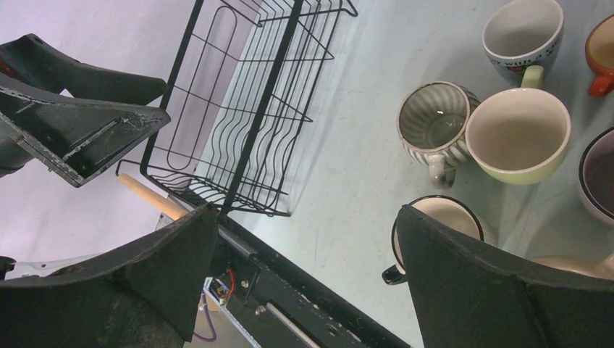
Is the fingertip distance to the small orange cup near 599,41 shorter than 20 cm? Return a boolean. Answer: False
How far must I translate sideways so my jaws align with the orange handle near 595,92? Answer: It's 278 mm to the right.
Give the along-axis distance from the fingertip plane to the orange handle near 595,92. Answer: 167 mm from the fingertips.
